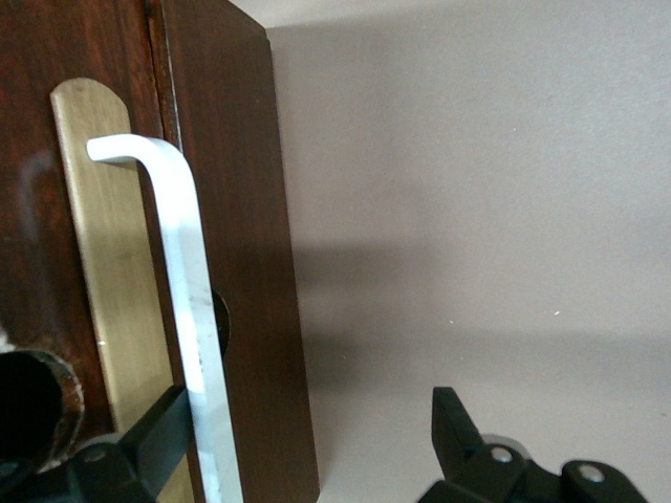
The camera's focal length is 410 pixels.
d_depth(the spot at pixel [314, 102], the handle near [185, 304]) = 13.3 centimetres
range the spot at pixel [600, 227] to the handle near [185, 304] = 21.9 centimetres
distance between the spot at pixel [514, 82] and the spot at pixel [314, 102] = 12.2 centimetres
